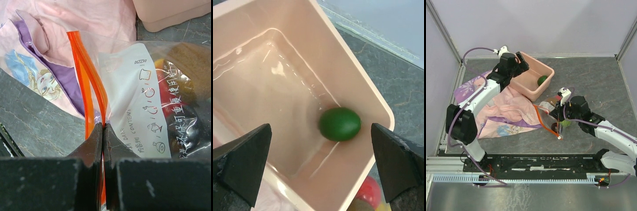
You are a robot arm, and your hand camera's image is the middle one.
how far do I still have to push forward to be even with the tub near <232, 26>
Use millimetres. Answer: 136 mm.
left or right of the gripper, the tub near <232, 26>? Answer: Left.
